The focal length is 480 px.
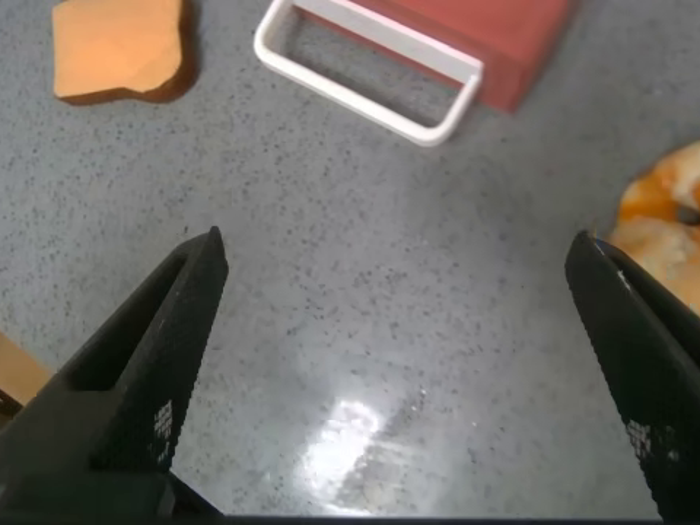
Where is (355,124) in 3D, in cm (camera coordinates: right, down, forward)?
(0.4, -10.0, 34.7)

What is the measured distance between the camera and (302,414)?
33.8 cm

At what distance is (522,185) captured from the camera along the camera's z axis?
32.0cm

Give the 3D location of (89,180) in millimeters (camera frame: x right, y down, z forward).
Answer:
(-212, -67, 388)

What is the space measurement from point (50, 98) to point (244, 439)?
0.32m

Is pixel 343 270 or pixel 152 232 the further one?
pixel 152 232

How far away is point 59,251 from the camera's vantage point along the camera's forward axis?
15.29 inches

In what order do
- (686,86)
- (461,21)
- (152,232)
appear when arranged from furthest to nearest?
(152,232), (686,86), (461,21)

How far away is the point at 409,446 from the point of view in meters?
0.32

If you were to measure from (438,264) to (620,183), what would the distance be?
5.14 inches

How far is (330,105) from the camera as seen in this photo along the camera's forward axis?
0.35 m

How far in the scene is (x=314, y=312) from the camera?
34.2cm

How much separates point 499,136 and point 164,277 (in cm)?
28.1

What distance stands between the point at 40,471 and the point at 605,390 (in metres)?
0.32

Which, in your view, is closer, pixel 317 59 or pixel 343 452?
pixel 343 452

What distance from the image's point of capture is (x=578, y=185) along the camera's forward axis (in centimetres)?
31.3

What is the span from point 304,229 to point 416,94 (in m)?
0.13

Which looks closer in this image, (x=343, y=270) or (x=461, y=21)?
(x=461, y=21)

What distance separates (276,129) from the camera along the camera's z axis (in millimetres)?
359

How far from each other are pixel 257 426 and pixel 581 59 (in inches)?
13.51

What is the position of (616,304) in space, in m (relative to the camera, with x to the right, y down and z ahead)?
(0.057, 0.009, 0.099)

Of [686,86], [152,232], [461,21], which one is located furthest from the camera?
[152,232]

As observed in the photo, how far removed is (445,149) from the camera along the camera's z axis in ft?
1.09
